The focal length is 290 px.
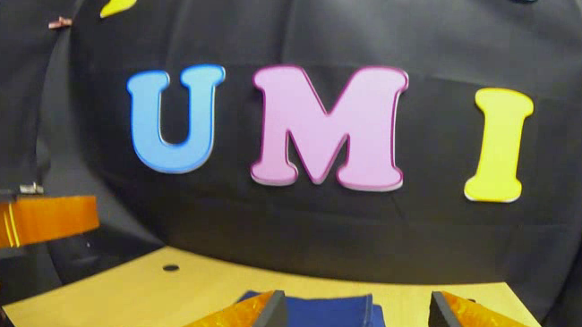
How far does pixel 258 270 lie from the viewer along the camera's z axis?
78.3 cm

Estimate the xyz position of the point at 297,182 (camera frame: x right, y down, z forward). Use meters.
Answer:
(0.015, 0.051, 0.666)

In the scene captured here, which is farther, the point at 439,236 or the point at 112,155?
the point at 112,155

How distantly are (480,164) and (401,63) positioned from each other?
314 millimetres

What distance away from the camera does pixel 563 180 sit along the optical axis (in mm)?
457

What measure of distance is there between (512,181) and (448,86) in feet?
0.963

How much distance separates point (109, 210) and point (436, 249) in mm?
1021

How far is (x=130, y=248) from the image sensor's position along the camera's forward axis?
85.7 cm

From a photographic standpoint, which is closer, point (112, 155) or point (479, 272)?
point (479, 272)

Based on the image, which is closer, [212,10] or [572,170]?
[572,170]

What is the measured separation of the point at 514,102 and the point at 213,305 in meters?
0.884

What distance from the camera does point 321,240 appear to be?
68.5cm

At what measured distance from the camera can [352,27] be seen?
1.953 ft

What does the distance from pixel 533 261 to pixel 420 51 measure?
68.0 cm

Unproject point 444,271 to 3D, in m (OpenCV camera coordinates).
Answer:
(0.375, 0.316, 0.602)

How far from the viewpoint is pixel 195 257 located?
85.9 centimetres

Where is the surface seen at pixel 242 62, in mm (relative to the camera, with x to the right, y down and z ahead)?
(-132, -285, 676)

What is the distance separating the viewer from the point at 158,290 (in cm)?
62.8

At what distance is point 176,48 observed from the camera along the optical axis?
0.727m

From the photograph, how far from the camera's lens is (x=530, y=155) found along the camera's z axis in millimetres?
487

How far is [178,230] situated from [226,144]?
0.380m
